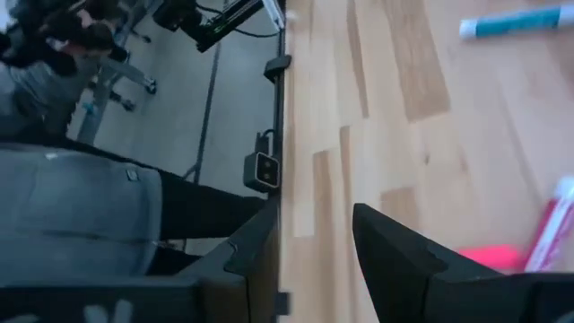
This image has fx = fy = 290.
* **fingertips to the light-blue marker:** Right: 9 inches, then up: 3 inches, then forward: 8 inches.
